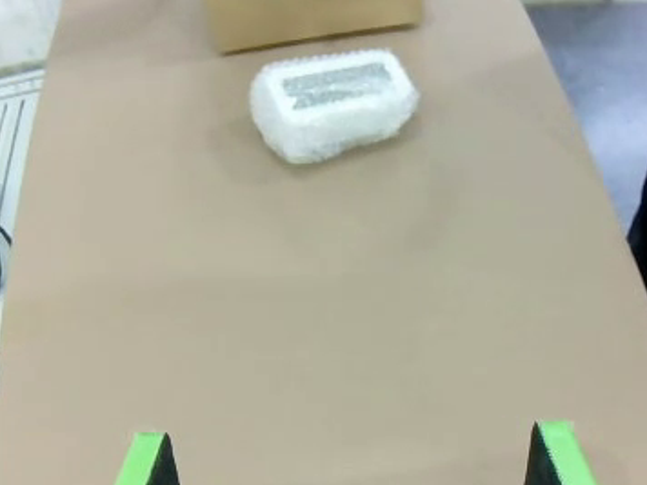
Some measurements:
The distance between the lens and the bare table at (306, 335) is 56 centimetres.
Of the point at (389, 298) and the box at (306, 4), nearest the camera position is the point at (389, 298).
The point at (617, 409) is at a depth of 50 centimetres.
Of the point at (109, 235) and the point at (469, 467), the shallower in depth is the point at (469, 467).
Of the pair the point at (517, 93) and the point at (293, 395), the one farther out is the point at (517, 93).
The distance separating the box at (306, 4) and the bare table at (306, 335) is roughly 37 centimetres.
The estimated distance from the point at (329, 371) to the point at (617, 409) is 24 centimetres.
